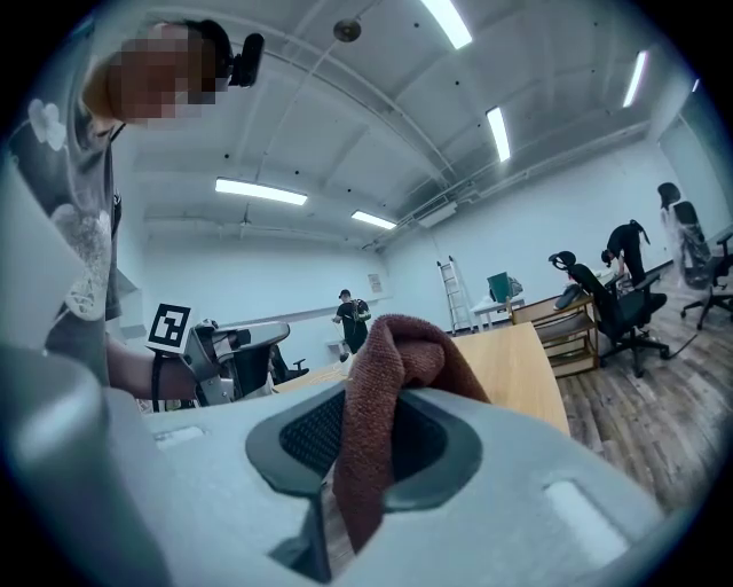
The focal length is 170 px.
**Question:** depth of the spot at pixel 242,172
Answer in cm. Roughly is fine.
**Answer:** Estimated at 184 centimeters.

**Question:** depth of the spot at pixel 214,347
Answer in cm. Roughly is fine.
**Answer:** Estimated at 17 centimeters.

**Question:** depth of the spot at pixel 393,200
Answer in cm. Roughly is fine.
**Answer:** Estimated at 375 centimeters.

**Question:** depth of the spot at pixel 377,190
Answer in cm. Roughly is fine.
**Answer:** Estimated at 333 centimeters.

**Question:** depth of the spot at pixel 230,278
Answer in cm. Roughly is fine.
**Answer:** Estimated at 252 centimeters.

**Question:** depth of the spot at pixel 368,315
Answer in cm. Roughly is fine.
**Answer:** Estimated at 314 centimeters.

